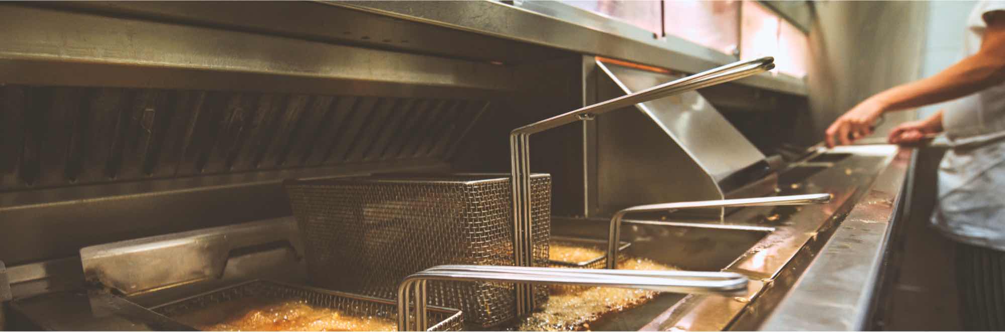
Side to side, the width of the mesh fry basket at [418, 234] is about 14.3 centimetres.
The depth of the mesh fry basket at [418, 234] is 63.0 centimetres.
